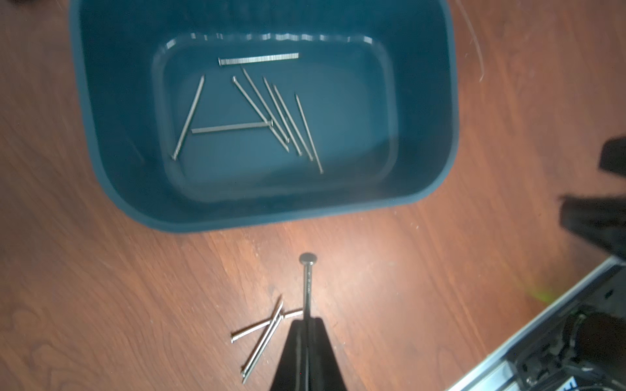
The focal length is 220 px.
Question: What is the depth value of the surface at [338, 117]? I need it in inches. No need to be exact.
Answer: 9 inches

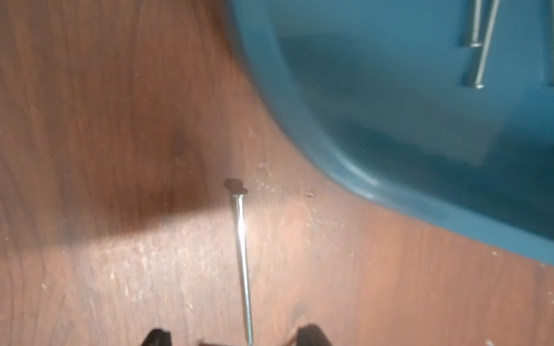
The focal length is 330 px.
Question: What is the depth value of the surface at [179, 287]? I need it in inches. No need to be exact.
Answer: 5 inches

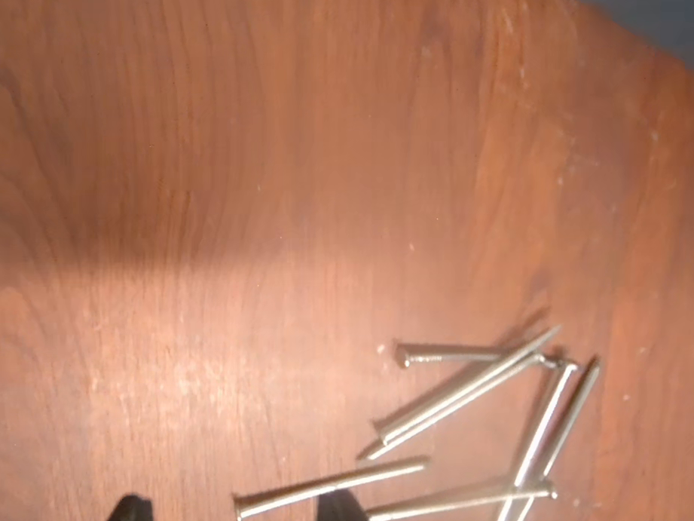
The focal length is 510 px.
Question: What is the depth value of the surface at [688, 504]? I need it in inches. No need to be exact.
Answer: 10 inches

